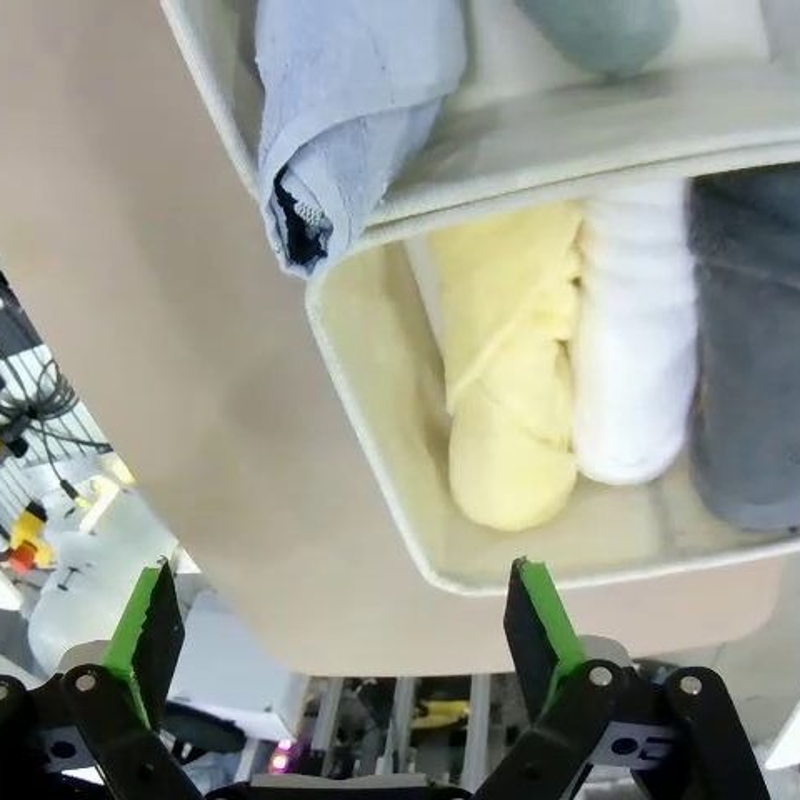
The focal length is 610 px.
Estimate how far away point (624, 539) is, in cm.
31.6
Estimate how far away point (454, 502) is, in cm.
37.3
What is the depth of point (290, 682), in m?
1.98
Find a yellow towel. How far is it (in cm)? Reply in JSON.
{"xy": [510, 375], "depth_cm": 30.9}
